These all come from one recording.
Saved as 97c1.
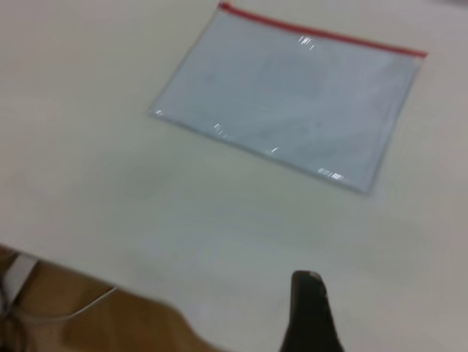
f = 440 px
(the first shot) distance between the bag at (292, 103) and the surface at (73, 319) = 0.967 m.
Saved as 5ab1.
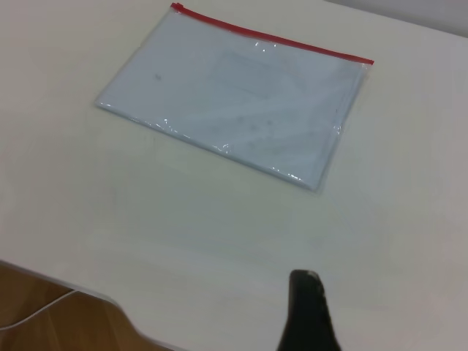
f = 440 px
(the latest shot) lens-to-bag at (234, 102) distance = 0.609 m.
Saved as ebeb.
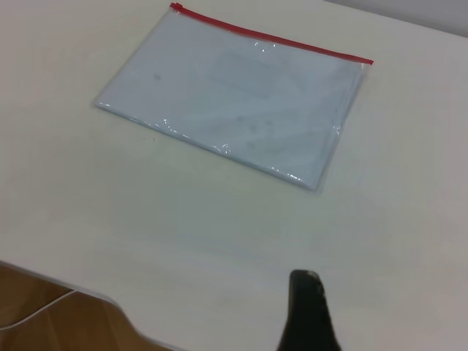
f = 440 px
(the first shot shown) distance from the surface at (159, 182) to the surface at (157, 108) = 0.118 m.
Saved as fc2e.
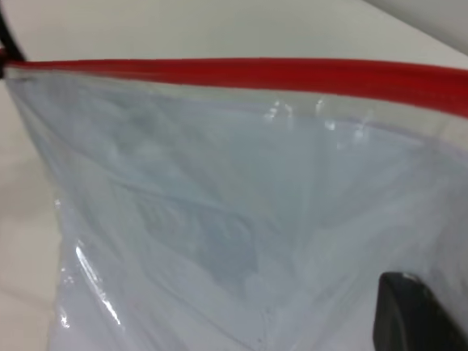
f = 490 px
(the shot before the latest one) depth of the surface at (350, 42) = 0.689 m.
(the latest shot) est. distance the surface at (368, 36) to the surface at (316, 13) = 0.071 m.
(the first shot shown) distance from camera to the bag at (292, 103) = 0.613 m.
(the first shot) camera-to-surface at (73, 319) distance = 1.257 m.
